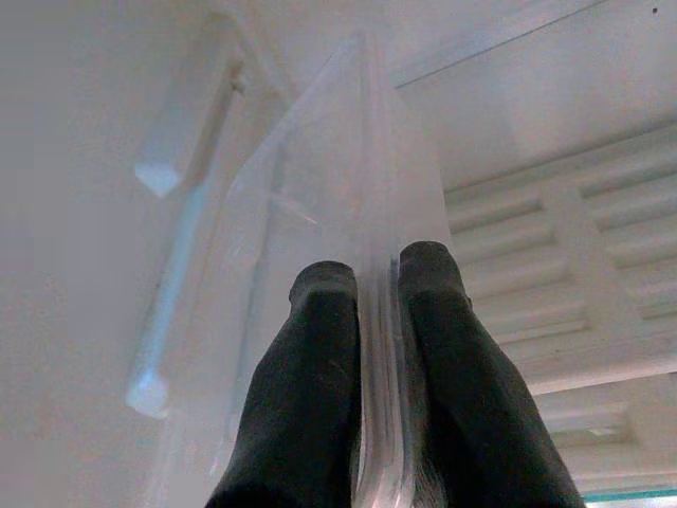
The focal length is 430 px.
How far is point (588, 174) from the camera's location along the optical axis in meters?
0.336

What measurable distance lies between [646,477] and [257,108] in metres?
0.305

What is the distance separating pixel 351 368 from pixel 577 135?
13.59 inches

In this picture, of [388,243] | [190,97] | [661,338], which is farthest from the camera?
[661,338]

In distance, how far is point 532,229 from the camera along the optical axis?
0.333 m

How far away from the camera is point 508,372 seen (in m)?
0.063

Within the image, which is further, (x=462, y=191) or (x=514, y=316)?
(x=462, y=191)

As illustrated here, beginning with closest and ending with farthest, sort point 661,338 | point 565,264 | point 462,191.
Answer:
1. point 661,338
2. point 565,264
3. point 462,191

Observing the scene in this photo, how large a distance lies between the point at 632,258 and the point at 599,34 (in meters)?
0.151

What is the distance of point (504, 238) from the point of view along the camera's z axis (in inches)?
13.37

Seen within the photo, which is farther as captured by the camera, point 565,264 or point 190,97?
point 565,264

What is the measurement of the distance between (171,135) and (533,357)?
0.256m

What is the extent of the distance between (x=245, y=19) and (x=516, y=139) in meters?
0.219

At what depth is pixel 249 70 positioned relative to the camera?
0.873ft

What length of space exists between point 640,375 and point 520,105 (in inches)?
7.74

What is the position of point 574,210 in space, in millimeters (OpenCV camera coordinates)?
(185, -31, 326)

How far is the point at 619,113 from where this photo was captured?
31.6cm

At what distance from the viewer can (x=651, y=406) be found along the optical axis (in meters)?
0.240

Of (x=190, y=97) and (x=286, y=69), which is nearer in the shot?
(x=190, y=97)

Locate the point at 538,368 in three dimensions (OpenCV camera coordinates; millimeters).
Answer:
(133, 78, 276)

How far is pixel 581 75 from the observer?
0.293m

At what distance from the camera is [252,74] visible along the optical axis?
26.8 cm

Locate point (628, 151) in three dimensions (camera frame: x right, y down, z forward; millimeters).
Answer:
(230, -77, 330)
